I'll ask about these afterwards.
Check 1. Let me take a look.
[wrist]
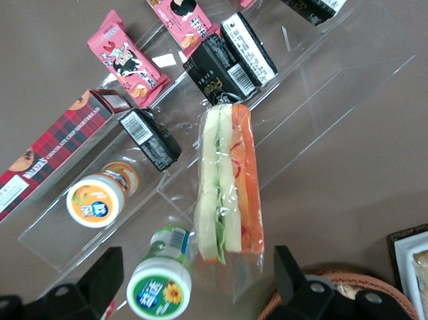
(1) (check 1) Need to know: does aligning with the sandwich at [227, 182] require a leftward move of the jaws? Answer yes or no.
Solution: no
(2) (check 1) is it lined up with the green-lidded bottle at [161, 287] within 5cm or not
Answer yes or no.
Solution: no
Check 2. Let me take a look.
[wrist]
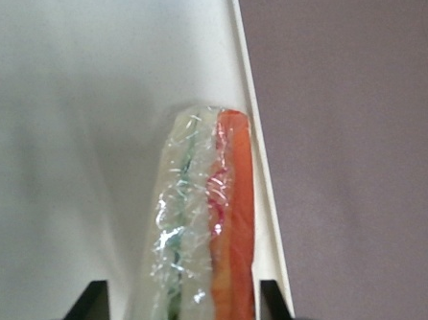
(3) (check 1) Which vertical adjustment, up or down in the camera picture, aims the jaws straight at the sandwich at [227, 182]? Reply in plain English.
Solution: Up, in the image.
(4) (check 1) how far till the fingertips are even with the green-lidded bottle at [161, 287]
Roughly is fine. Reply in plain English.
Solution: 6cm more.
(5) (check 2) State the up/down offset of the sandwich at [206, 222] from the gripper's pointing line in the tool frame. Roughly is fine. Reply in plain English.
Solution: 3cm up relative to the gripper axis.
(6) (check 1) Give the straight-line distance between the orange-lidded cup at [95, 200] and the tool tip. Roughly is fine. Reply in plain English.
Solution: The orange-lidded cup at [95, 200] is 16cm away.
